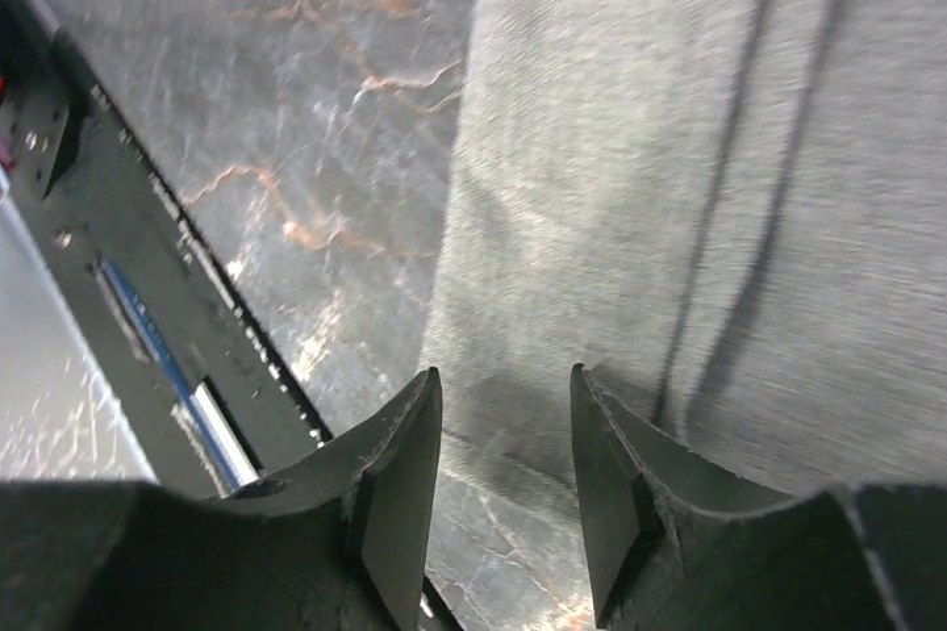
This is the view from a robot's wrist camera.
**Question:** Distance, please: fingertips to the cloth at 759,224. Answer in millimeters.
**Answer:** 73

